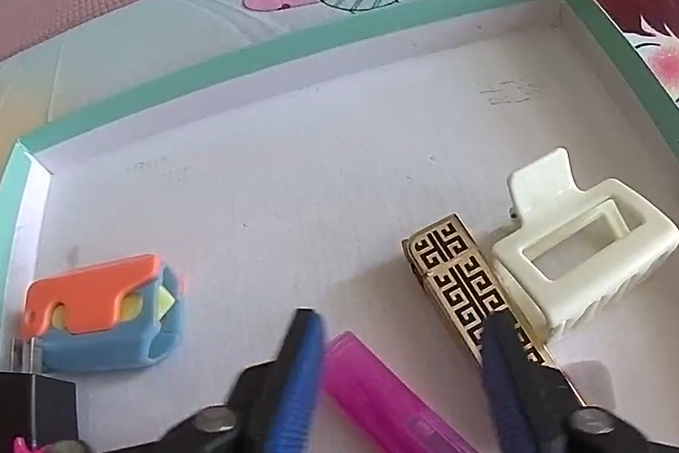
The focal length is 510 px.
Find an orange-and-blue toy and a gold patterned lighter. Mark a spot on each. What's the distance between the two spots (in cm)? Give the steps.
Orange-and-blue toy: at (101, 309), depth ≈ 16.2 cm
Gold patterned lighter: at (455, 277), depth ≈ 15.8 cm
Gap in the image plane ≈ 12.7 cm
Depth gap = 16.2 - 15.8 = 0.4 cm
Distance = √(gap in the image plane² + depth gap²) = √(12.7² + 0.4²) = 12.7 cm
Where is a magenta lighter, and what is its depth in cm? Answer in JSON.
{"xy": [412, 435], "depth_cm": 13.9}
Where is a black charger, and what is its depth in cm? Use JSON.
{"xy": [25, 413], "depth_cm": 13.0}
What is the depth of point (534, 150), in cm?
20.0
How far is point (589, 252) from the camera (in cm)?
14.8
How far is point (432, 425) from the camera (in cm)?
14.0
